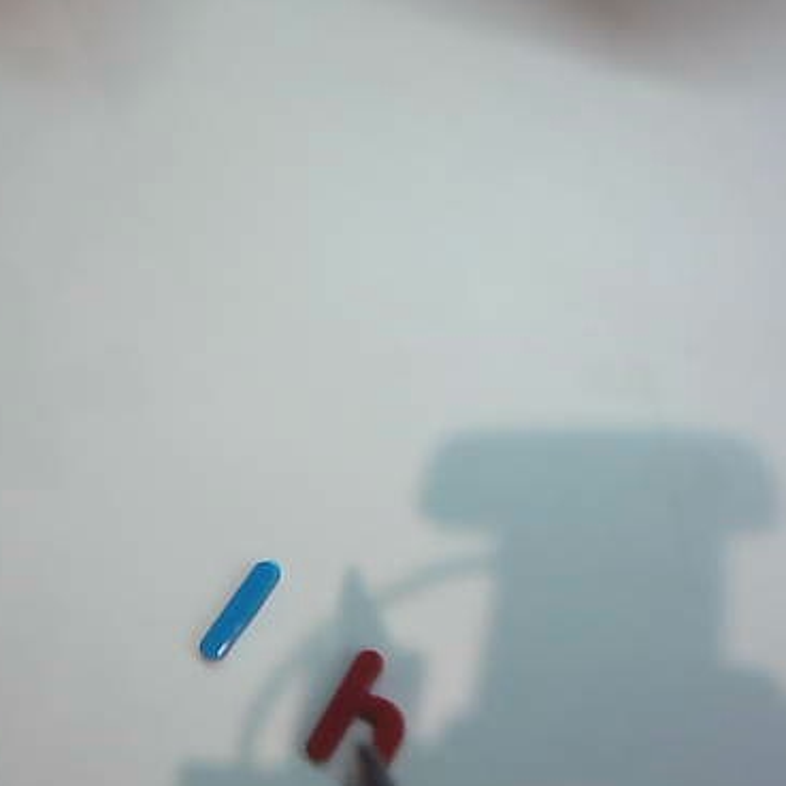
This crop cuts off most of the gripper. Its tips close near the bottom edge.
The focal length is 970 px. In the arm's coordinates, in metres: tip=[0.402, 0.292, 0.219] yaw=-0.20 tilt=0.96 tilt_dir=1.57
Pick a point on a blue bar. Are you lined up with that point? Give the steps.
Blue bar: pixel (248, 599)
Spot straight below the gripper: (409, 770)
Error right in the picture ≈ -0.044 m
Error up in the picture ≈ 0.044 m
Picture right, in the arm's axes = (cos(yaw), sin(yaw)) = (cos(-0.20), sin(-0.20)) = (0.980, -0.199)
Picture up, in the arm's axes = (-sin(yaw), cos(yaw)) = (0.199, 0.980)
Move = error right · picture right + error up · picture up = -0.044 · (0.980, -0.199) + 0.044 · (0.199, 0.980) = (-0.034, 0.052) m
Goal = tip + move = (0.402, 0.292) + (-0.034, 0.052) = (0.368, 0.344) m
Length of the move = √((-0.034)² + 0.052²) = 0.062 m
Lined up (within 0.02 m)? 0.062 ≥ 0.02, so no
